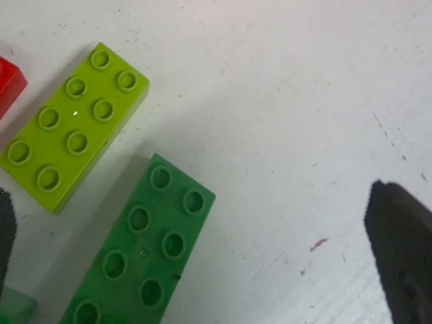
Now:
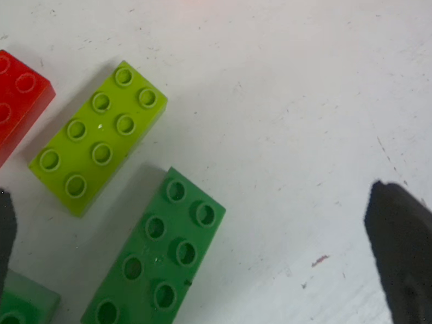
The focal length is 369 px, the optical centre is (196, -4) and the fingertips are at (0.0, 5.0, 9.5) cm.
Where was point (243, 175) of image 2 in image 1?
[234, 159]
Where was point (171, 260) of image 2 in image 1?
[157, 253]
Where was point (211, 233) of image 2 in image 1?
[200, 221]
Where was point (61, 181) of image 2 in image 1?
[32, 175]
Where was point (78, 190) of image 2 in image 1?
[52, 183]
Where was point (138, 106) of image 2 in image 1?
[117, 90]
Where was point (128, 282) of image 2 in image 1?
[110, 280]
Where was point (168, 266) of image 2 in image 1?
[154, 260]
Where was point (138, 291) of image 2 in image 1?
[121, 289]
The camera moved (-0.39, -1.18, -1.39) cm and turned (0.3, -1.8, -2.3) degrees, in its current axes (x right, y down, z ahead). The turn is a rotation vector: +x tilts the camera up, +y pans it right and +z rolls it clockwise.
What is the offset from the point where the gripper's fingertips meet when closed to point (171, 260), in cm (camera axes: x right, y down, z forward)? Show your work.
Same point in image 1: (157, 253)
Lens distortion: small
Corrected for the turn = (157, 253) rotated by (-0.3, 1.8, 2.3) degrees = (158, 253)
Parallax in x = 158 - 171 = -13 px
Pixels from centre = 158 - 196 = -38 px
Depth = (focal length · move right - pixels from centre · move ahead) / parallax = (369 · (-0.39) - (-38) · (-1.39)) / (-13) = (-143.91 - 52.82) / (-13) = -196.73 / (-13) = 15.1 cm
Right of the camera ≈ -1.0 cm
Down from the camera ≈ 10.1 cm
From the fingertips = (right, down, depth) - fingertips = (-1.0, 10.1, 15.1) - (0.0, 5.0, 9.5) = (-1.0, 5.1, 5.6) cm
Would closing now pinch that exact spot? no
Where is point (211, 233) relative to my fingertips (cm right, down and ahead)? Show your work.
Same point in image 1: (200, 221)
Lens distortion: small
Corrected for the turn = (200, 221) rotated by (-0.3, 1.8, 2.3) degrees = (203, 224)
Parallax in y = 224 - 233 = -9 px, too small to triangulate
Depth ≈ 16.4 cm
Right of the camera ≈ 0.6 cm
Down from the camera ≈ 9.9 cm
From the fingertips = (right, down, depth) - fingertips = (0.6, 9.9, 16.4) - (0.0, 5.0, 9.5) = (0.6, 4.9, 6.9) cm
Would closing now pinch that exact spot? no
